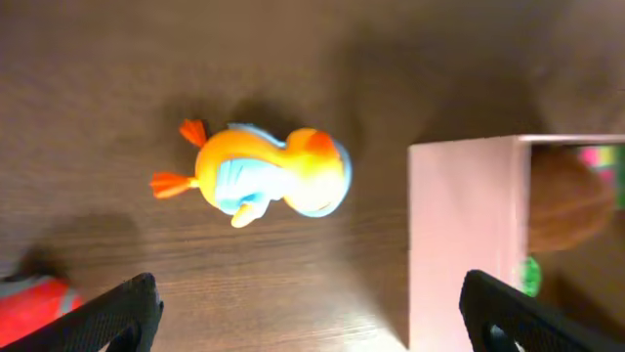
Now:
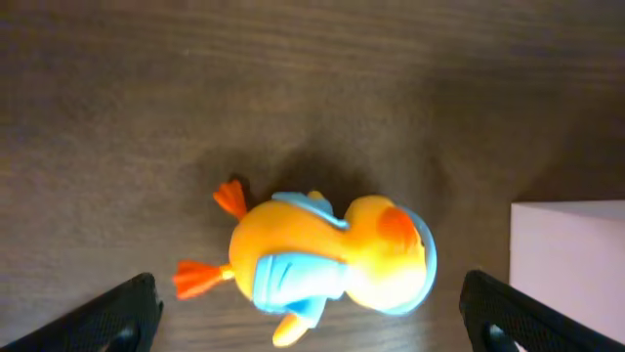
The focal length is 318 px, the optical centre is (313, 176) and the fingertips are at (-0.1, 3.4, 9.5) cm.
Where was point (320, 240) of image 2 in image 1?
[265, 153]
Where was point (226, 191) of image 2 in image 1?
[189, 125]
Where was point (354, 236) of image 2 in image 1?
[290, 152]
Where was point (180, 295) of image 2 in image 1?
[156, 194]
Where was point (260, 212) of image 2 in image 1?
[219, 136]
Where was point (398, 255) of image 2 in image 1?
[322, 163]
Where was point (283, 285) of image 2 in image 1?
[238, 180]
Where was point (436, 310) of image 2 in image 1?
[355, 229]
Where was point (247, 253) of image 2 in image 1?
[210, 162]
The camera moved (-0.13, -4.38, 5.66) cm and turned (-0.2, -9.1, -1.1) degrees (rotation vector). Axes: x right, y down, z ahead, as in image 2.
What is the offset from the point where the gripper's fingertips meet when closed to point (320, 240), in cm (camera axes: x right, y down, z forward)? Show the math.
Match in image 1: (265, 153)
Lens distortion: small
With the camera's turn undone = (265, 153) rotated by (0.2, 9.1, 1.1) degrees = (316, 152)
Disparity in y = 152 − 240 = -88 px
Pixels from centre = 152 − 176 = -24 px
Depth = (focal length × move down − pixels from centre × move ahead) ÷ disparity = (318 × (-4.38) − (-24) × 5.66) ÷ (-88) = (-1392.84 − (-135.84)) ÷ (-88) = -1257 ÷ (-88) = 14.3 cm
Right of the camera = (x − centre x) × depth ÷ focal length = (320 − 313) × 14.3 ÷ 318 = 0.3 cm
Down from the camera = (y − centre y) × depth ÷ focal length = (240 − 176) × 14.3 ÷ 318 = 2.9 cm
From the fingertips = (right, down, depth) − fingertips = (0.3, 2.9, 14.3) − (-0.1, 3.4, 9.5) = (0.4, -0.5, 4.8) cm
Between the fingers? no
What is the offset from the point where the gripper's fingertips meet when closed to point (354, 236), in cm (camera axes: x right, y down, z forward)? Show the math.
Match in image 1: (290, 152)
Lens distortion: small
With the camera's turn undone = (290, 152) rotated by (0.2, 9.1, 1.1) degrees = (341, 151)
Disparity in y = 151 − 236 = -85 px
Pixels from centre = 151 − 176 = -25 px
Depth = (focal length × move down − pixels from centre × move ahead) ÷ disparity = (318 × (-4.38) − (-25) × 5.66) ÷ (-85) = (-1392.84 − (-141.5)) ÷ (-85) = -1251.34 ÷ (-85) = 14.7 cm
Right of the camera = (x − centre x) × depth ÷ focal length = (354 − 313) × 14.7 ÷ 318 = 1.9 cm
Down from the camera = (y − centre y) × depth ÷ focal length = (236 − 176) × 14.7 ÷ 318 = 2.8 cm
From the fingertips = (right, down, depth) − fingertips = (1.9, 2.8, 14.7) − (-0.1, 3.4, 9.5) = (2.0, -0.6, 5.2) cm
Between the fingers? no
